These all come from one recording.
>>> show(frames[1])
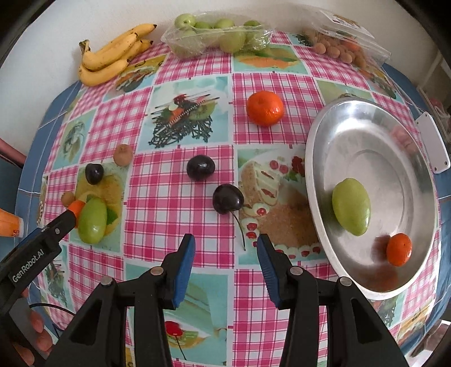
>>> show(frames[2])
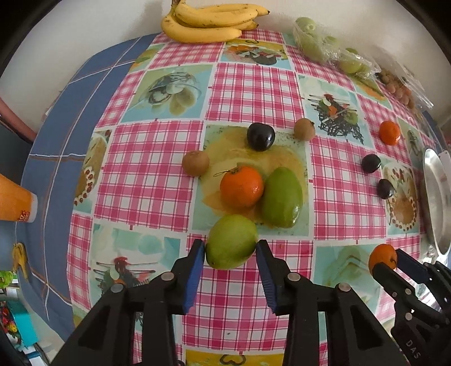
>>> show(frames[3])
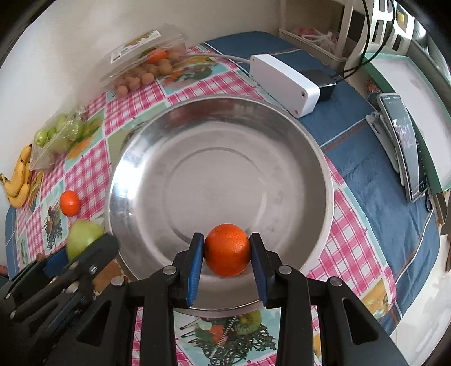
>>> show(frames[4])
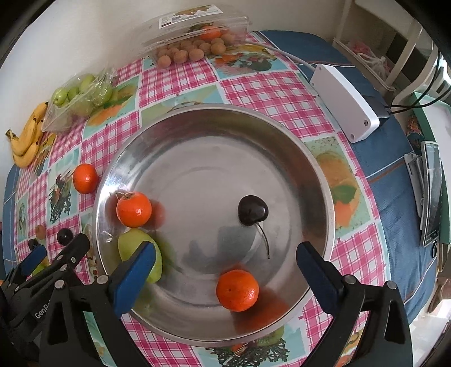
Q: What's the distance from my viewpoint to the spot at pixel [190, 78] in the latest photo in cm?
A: 21.5 cm.
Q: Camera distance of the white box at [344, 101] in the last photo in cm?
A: 15.7 cm.
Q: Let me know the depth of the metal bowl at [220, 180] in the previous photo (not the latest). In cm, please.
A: 18.4 cm.
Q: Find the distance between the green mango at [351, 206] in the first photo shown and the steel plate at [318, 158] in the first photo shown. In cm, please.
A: 6.2 cm.
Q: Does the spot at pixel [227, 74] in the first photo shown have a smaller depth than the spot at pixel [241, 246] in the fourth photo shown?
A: No.
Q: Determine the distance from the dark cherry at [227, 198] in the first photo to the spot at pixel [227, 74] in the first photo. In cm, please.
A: 18.2 cm.
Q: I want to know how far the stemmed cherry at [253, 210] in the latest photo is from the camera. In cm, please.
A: 14.7 cm.
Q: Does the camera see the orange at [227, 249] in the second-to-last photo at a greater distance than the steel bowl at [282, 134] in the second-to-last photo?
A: No.
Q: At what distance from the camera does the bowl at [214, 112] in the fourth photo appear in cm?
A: 16.5 cm.
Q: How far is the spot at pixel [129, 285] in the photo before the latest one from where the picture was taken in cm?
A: 6.8 cm.
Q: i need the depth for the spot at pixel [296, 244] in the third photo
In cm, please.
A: 14.2 cm.
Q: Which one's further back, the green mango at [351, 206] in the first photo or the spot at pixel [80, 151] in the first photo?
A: The spot at pixel [80, 151] in the first photo.
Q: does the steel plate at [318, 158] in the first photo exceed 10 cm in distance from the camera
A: Yes.
